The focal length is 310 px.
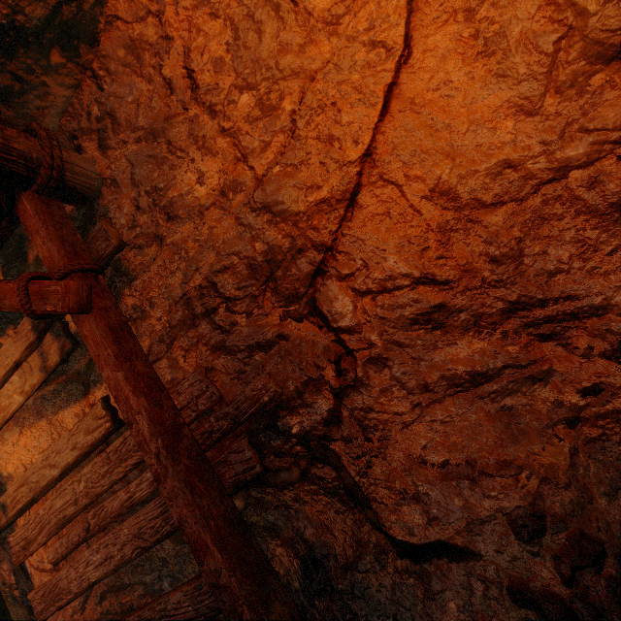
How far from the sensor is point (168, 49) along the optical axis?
2.27 m

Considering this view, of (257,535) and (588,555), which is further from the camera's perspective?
(257,535)

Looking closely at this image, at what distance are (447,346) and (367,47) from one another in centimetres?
186

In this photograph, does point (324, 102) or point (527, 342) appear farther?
point (324, 102)

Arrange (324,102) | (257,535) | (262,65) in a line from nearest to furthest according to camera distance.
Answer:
(324,102) < (262,65) < (257,535)

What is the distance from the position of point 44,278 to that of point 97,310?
374 millimetres

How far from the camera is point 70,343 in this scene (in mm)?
2318

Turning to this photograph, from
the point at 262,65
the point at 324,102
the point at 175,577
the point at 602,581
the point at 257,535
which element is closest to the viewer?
the point at 602,581

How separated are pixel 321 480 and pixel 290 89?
2.47 m

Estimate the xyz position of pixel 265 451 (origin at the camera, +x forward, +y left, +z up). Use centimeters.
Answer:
(209, 30, -95)

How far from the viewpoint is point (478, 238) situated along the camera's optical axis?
163 cm

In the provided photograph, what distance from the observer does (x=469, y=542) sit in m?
1.55

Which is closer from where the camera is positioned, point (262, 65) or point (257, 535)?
point (262, 65)

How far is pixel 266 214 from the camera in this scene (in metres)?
2.03

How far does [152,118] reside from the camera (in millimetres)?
2406

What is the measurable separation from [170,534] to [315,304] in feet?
5.84

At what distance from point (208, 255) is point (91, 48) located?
6.14 feet

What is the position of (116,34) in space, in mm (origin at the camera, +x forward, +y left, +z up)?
(2340, 1459, 2080)

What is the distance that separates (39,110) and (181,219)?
60.0 inches

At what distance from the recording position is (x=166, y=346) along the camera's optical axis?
2283mm

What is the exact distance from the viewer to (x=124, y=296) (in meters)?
2.50

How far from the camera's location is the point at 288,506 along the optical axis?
2.14m

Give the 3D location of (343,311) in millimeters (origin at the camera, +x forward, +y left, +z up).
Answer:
(1838, -192, -9)
